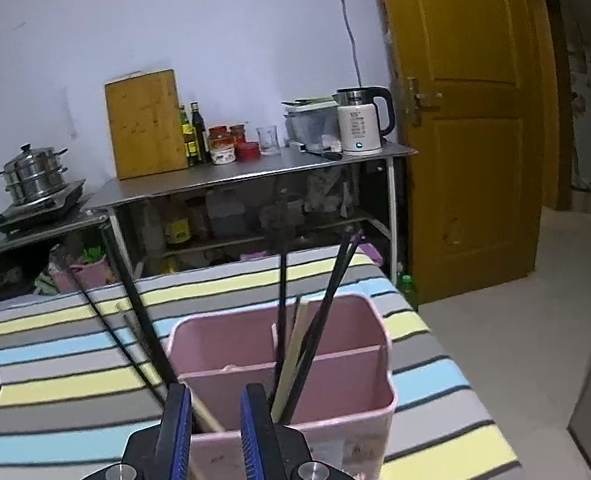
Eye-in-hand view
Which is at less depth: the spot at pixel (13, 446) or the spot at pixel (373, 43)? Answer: the spot at pixel (13, 446)
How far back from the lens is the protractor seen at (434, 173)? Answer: I can't spot any protractor.
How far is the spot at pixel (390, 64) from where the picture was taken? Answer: ~1.76 metres
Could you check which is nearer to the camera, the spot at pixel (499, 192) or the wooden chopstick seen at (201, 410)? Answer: the wooden chopstick seen at (201, 410)
